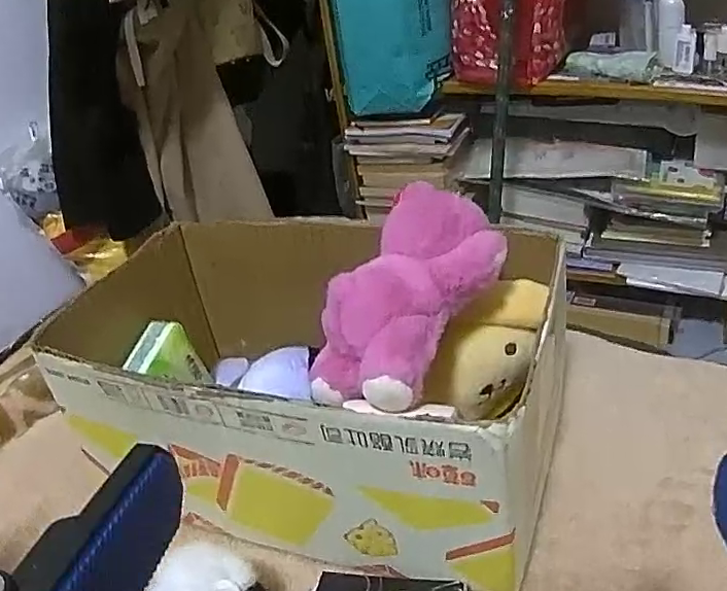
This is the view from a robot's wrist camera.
> Can you tell me whether the spot at pixel <199, 472> or the spot at pixel <27, 480> is closer to the camera?
the spot at pixel <199, 472>
> How far back from the spot at pixel <577, 590> is the spot at pixel <189, 245> along the optical axis? A rough figure will do.
15 cm
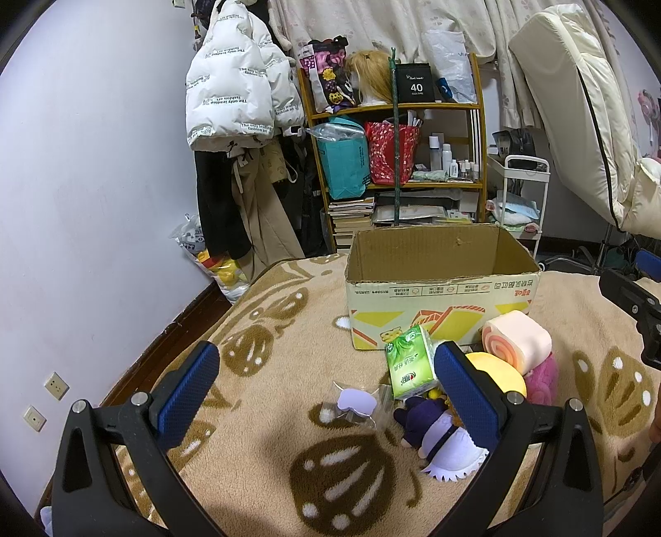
> Can you tell me whether the spot at pixel <357, 405> or the spot at pixel <533, 244> is closer to the camera?
the spot at pixel <357, 405>
> How far back from the spot at pixel <495, 421> is the spot at pixel <353, 419> along the optical axis? A rough figure will do.
19 cm
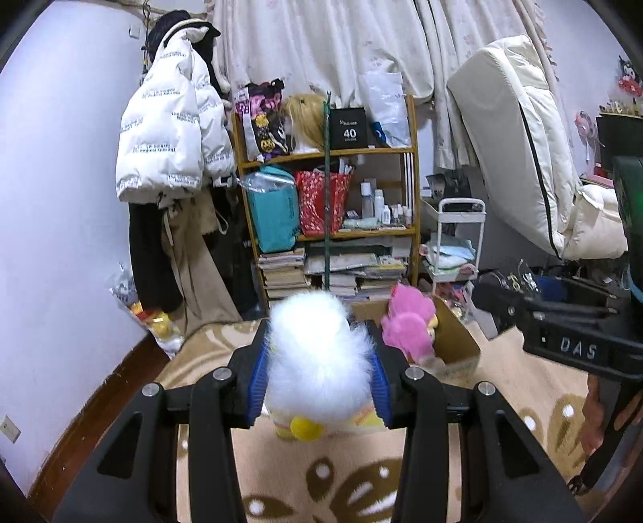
> Can you tell me whether the spot at pixel <198, 281> or the spot at pixel <520, 251> is closer to the camera?
the spot at pixel <198, 281>
> How far back from the spot at pixel <396, 377> is the spot at pixel <336, 458> along the optical axis? A rough figure will do.
15 cm
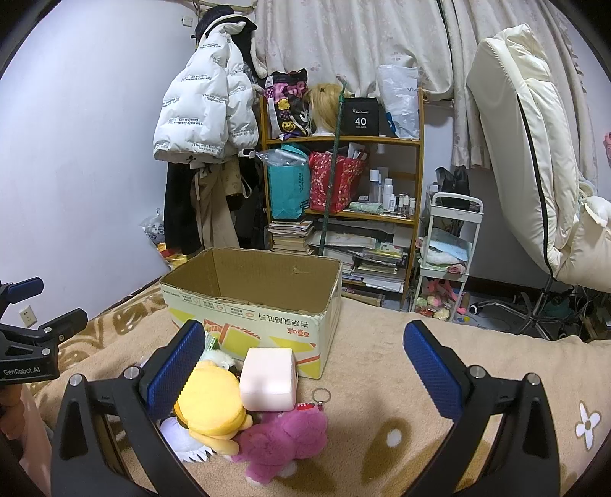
> Can you tell me whether the spot at pixel <219, 343> or the spot at pixel <308, 324> is closer to the camera?
the spot at pixel <308, 324>
